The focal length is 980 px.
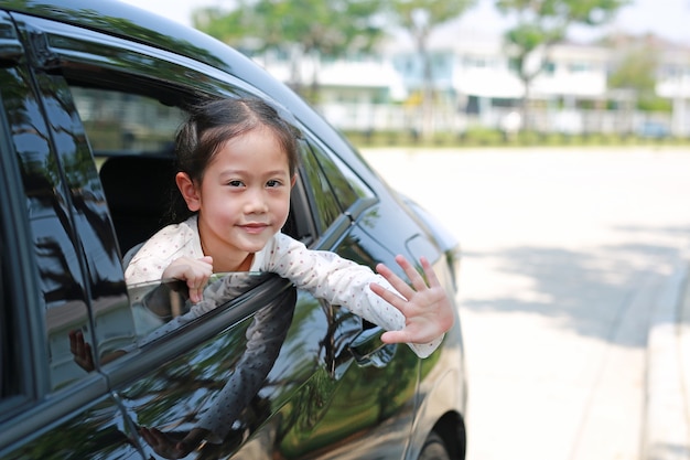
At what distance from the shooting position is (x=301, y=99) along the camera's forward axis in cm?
272

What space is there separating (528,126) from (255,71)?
5244 cm

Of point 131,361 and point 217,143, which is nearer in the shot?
point 131,361

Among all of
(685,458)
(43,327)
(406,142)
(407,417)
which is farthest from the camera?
(406,142)

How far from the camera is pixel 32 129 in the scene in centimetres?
151

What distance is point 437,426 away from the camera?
2.82 meters

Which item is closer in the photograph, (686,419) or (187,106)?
(187,106)

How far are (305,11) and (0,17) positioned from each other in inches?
1853

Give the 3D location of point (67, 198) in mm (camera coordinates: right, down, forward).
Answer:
(-434, -50, 1535)

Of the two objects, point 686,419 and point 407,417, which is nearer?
point 407,417

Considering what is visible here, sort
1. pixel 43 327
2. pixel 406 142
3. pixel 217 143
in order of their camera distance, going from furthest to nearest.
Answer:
pixel 406 142
pixel 217 143
pixel 43 327

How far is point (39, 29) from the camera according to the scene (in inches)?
61.9

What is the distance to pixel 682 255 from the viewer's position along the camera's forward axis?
443 inches

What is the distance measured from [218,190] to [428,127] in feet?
161

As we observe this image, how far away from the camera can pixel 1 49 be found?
1.48 metres

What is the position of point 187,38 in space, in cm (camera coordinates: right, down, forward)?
(-34, -42, 214)

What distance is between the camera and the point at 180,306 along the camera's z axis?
6.01 ft

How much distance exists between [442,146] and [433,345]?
39050 mm

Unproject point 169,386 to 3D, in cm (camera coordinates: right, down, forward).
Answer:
(-29, 26, 161)

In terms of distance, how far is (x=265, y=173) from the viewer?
2012 mm

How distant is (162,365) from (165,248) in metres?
0.42

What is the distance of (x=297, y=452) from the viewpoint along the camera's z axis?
1.84 metres

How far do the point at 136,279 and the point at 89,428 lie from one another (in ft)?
1.58
